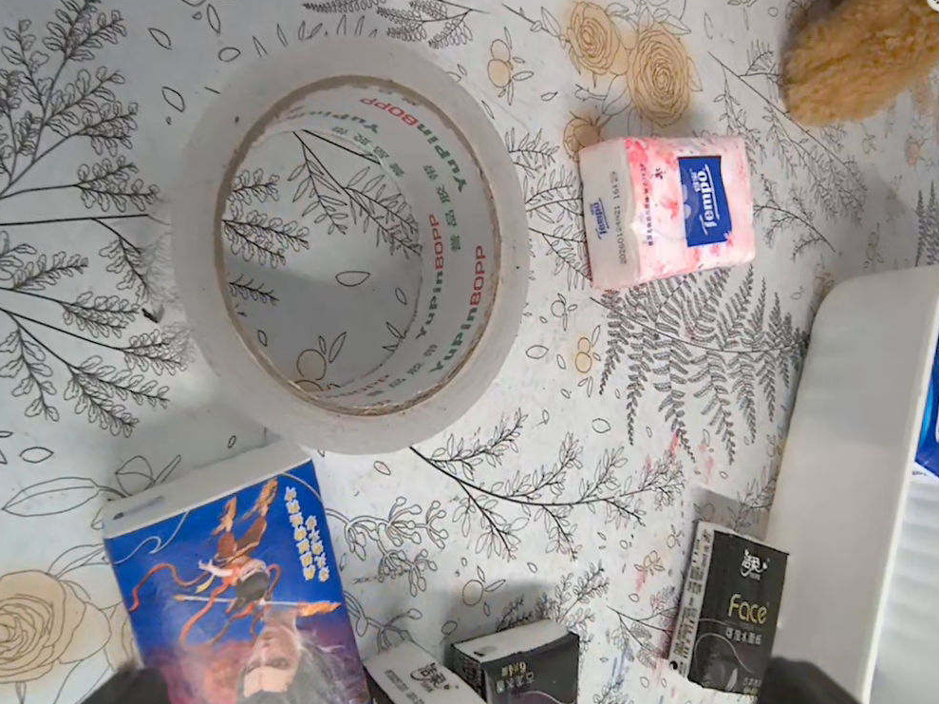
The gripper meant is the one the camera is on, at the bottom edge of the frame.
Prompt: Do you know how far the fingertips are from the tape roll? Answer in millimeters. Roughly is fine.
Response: Approximately 146 millimetres.

